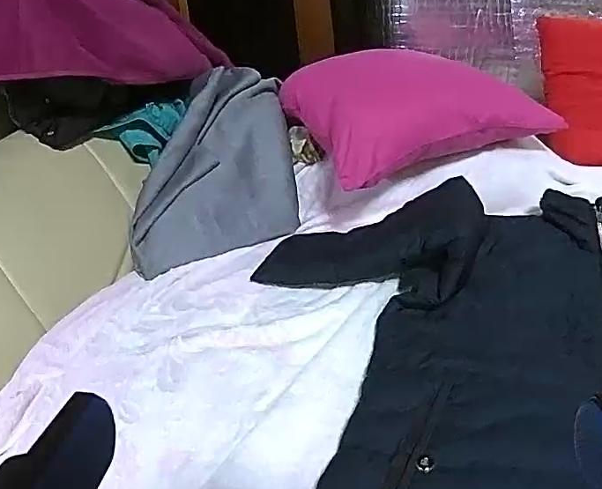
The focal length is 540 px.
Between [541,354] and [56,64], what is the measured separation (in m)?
0.682

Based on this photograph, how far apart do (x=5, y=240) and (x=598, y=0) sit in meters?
1.221

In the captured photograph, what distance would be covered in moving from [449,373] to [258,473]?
0.620 feet

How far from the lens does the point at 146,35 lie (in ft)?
2.530

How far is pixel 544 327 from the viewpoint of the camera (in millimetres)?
504

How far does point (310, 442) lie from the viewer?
1.428 ft

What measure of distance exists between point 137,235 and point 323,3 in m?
0.640

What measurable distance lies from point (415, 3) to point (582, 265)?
0.831 meters

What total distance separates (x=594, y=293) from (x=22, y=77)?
76.3cm

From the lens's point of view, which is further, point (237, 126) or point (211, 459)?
point (237, 126)

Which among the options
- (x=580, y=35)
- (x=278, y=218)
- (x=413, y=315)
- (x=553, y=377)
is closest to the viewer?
(x=553, y=377)

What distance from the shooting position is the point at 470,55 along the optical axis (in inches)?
46.37

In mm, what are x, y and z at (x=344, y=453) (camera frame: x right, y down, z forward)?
(33, 167, 410)

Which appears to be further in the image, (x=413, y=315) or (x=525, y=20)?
(x=525, y=20)

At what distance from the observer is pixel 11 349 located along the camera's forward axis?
57.3cm

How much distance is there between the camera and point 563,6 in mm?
1027

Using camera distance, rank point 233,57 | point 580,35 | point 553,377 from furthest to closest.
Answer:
point 233,57, point 580,35, point 553,377

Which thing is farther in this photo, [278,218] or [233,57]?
[233,57]

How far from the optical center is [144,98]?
0.825 meters

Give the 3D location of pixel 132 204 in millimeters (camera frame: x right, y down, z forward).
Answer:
(-258, -60, 800)

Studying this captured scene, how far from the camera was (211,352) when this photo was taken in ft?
1.888

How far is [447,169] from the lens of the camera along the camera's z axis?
0.829 m

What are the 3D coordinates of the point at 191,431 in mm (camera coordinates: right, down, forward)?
(-103, 173, 475)
